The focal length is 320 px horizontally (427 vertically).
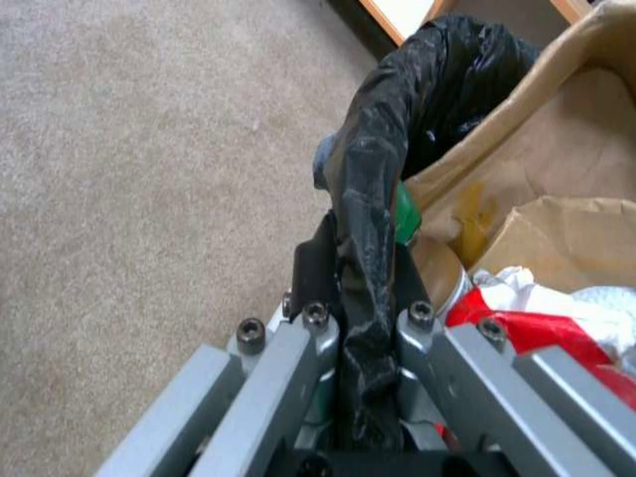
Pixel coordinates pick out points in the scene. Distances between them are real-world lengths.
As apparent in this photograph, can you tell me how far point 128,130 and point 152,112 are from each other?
51 millimetres

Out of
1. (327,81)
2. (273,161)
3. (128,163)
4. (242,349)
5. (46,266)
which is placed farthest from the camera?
(327,81)

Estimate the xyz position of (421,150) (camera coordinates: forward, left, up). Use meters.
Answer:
(0.152, -0.049, 0.031)

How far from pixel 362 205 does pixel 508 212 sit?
10.8 cm

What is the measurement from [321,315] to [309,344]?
10mm

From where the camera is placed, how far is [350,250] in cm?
9.5

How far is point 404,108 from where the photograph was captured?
0.113 metres

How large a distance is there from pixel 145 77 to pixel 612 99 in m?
0.640

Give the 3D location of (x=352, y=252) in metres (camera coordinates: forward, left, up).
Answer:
(0.094, -0.010, -0.003)

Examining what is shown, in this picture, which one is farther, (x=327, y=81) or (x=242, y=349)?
(x=327, y=81)

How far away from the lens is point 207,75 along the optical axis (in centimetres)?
64.7

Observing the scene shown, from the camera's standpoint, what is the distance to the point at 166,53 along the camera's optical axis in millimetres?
621

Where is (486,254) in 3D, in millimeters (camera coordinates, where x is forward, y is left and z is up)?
(163, -86, -6)

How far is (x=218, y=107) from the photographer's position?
62.7 cm

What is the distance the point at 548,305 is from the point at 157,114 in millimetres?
596

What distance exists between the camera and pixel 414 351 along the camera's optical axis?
8.4 centimetres

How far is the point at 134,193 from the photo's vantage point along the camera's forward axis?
0.481m

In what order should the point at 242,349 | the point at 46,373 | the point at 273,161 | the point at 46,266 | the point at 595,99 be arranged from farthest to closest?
the point at 273,161, the point at 46,266, the point at 46,373, the point at 595,99, the point at 242,349

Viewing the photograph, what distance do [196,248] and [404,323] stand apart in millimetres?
454

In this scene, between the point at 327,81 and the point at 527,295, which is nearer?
the point at 527,295

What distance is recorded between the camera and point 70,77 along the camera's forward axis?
1.666ft

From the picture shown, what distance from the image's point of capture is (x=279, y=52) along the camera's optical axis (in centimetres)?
79.4

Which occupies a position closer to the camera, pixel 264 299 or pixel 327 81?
pixel 264 299
